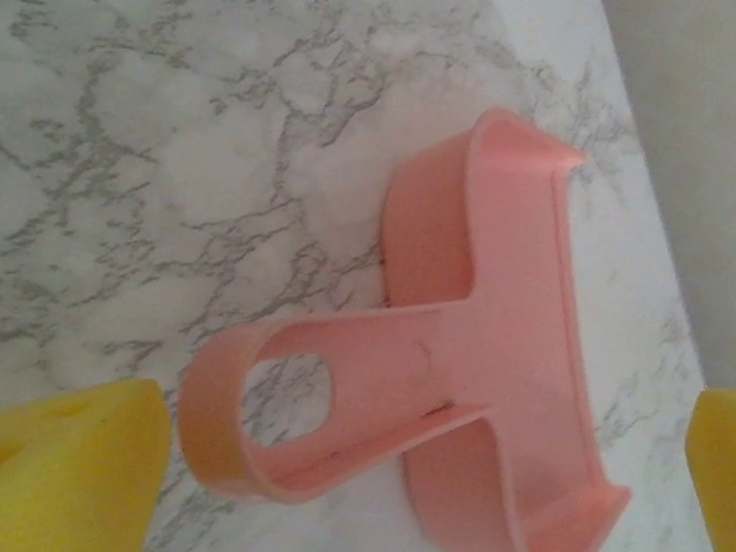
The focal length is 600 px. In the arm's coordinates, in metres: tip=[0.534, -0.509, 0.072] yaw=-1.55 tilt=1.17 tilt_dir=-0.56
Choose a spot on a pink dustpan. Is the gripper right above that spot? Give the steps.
Pink dustpan: at (475, 441)
Where the gripper would land: (347, 418)
Gap right in the image: about 0.046 m
Gap up in the image: about -0.003 m
Image right, in the arm's axes = (cos(yaw), sin(yaw)) = (cos(-1.55), sin(-1.55)) = (0.021, -1.000)
Image up, in the arm's axes = (-sin(yaw), cos(yaw)) = (1.000, 0.021)
Move = gap right * image right + gap up * image up = 0.046 * (0.021, -1.000) + (-0.003) * (1.000, 0.021) = (-0.002, -0.046) m
New position = tip + move = (0.534, -0.509) + (-0.002, -0.046) = (0.532, -0.555) m
Length of the move = sqrt((-0.002)^2 + (-0.046)^2) = 0.046 m
Lined up (within 0.02 m)? 0.046 >= 0.02, so no
